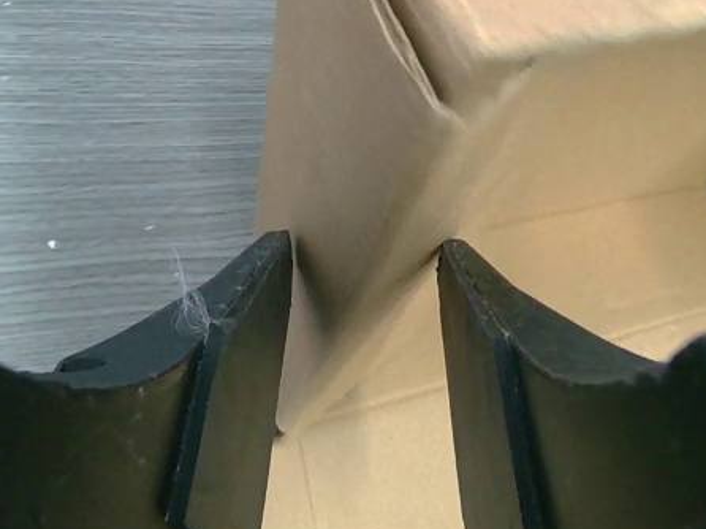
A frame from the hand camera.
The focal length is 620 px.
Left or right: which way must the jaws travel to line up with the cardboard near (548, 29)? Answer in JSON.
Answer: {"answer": "right"}
